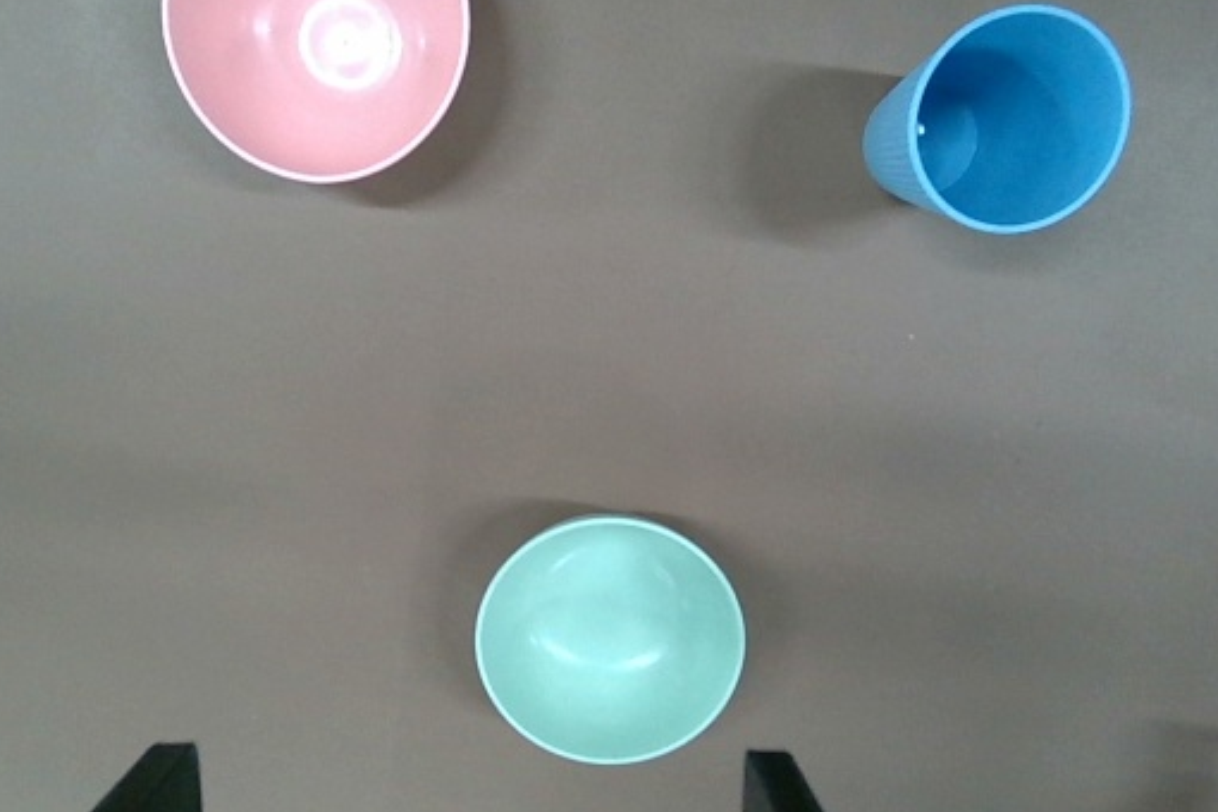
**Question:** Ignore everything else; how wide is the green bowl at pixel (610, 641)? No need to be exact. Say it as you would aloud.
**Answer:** one hundred thirty-nine millimetres

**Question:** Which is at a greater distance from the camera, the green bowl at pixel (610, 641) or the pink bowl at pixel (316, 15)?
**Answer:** the green bowl

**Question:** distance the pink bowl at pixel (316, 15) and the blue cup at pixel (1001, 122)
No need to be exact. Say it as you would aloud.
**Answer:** three hundred twenty-six millimetres

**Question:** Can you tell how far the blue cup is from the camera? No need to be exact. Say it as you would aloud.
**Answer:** four hundred twenty-three millimetres

